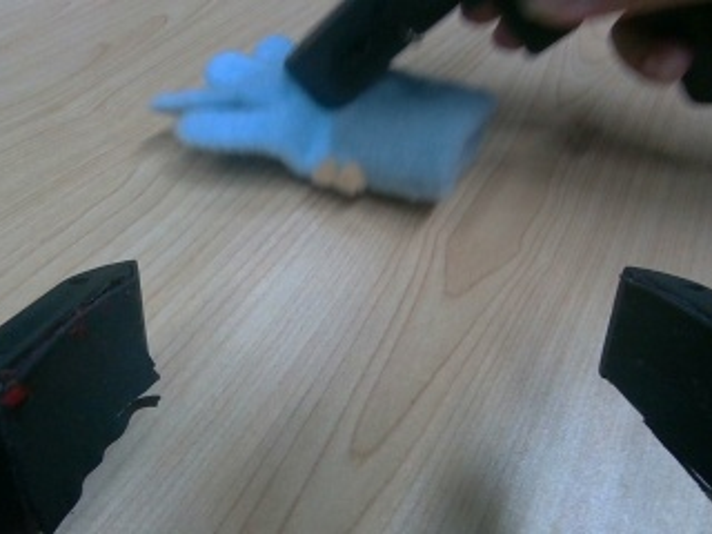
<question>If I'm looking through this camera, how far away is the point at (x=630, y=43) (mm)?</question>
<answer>169mm.</answer>
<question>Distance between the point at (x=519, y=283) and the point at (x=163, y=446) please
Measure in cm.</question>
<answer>11.4cm.</answer>
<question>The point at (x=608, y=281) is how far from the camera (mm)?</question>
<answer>159mm.</answer>
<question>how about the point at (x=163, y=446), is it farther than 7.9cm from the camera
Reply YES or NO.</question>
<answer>YES.</answer>
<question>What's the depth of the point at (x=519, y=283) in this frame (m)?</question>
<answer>0.157m.</answer>
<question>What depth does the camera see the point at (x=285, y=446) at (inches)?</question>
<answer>4.7in.</answer>
